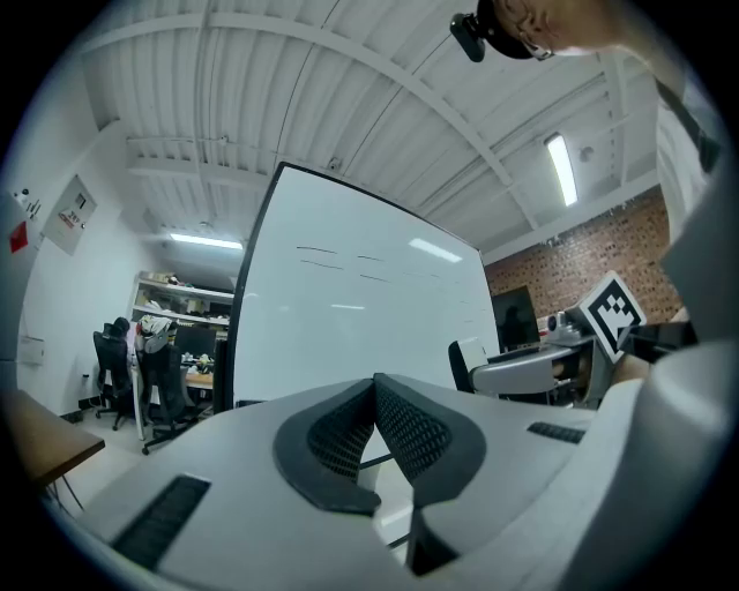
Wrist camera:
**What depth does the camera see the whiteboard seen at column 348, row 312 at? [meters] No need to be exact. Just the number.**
0.45

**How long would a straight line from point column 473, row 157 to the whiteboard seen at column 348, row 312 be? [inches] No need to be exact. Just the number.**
80

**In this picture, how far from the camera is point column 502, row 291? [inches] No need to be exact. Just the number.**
97

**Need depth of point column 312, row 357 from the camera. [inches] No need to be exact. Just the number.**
15

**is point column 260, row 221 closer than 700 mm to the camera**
yes

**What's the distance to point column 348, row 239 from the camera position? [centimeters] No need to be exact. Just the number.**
51

